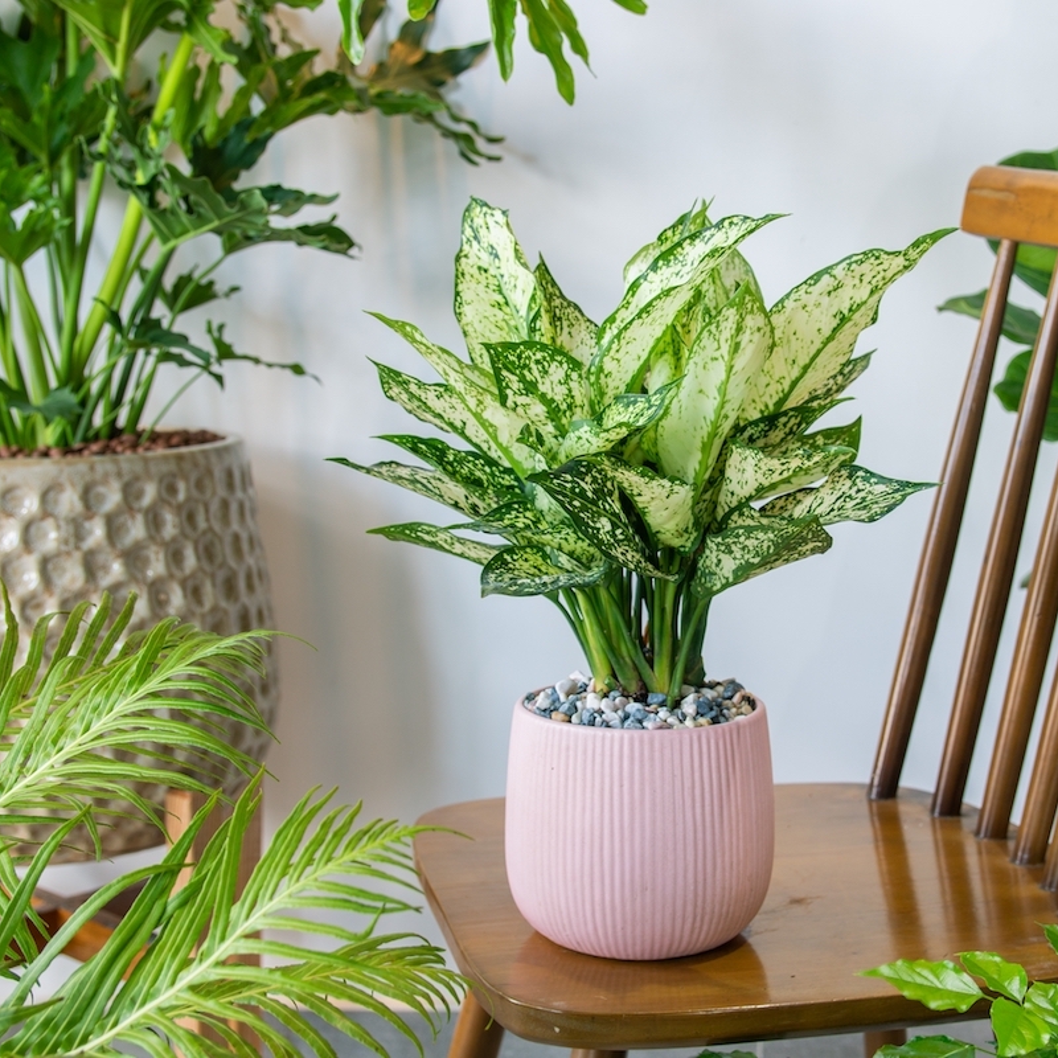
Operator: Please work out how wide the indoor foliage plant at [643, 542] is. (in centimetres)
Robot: about 41.8 centimetres
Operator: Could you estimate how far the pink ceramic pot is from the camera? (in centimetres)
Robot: about 114.3 centimetres
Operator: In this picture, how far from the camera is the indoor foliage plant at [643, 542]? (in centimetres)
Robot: about 114.3 centimetres
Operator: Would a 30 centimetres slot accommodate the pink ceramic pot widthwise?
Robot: yes
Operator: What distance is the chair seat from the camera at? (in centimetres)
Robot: about 119.1 centimetres
